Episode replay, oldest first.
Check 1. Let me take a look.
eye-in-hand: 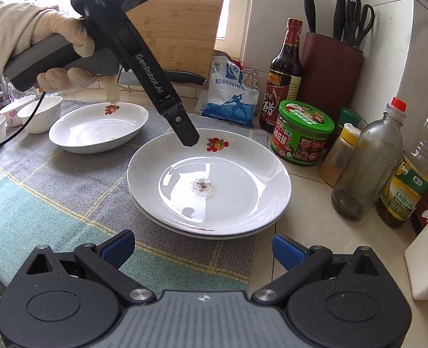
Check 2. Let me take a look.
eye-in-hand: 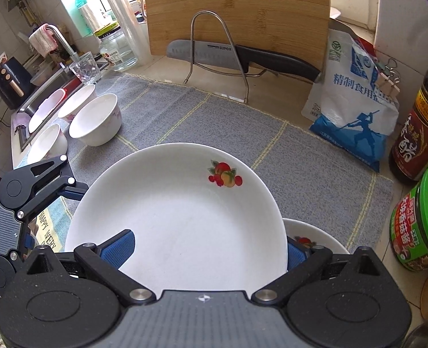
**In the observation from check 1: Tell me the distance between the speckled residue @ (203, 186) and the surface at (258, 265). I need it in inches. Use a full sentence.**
A straight line from the speckled residue @ (203, 186) to the surface at (258, 265) would be 4.4in long.

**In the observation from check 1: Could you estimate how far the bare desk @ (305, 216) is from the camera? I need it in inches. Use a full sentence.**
Seen from the camera, the bare desk @ (305, 216) lies at a depth of 9.8in.

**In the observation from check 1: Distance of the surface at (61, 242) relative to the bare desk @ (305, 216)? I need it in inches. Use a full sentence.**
The surface at (61, 242) lies at a distance from the bare desk @ (305, 216) of about 11.2in.

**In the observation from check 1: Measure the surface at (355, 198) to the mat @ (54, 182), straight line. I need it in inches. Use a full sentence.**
The 3D distance between the surface at (355, 198) and the mat @ (54, 182) comes to 15.9in.

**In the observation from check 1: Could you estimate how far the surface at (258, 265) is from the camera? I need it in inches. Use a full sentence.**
From where the picture was taken, the surface at (258, 265) is about 7.4in away.

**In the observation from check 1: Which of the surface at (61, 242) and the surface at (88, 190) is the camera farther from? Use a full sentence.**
Between the surface at (61, 242) and the surface at (88, 190), the greater distance from the camera belongs to the surface at (88, 190).

